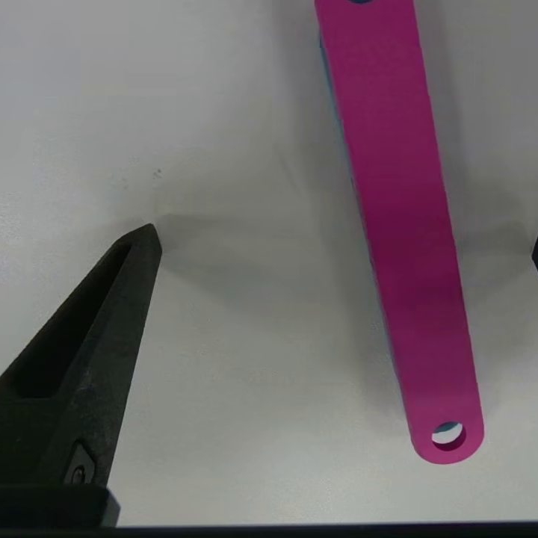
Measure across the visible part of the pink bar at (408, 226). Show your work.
True span ≈ 1.9 cm
Endpoints: (366, 235), (449, 218)
Span in pixels = √((449 - 366)² + (235 - 218)²) = 85 px
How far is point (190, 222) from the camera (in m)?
0.122
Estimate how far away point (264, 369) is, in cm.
13.5
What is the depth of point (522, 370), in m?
0.137
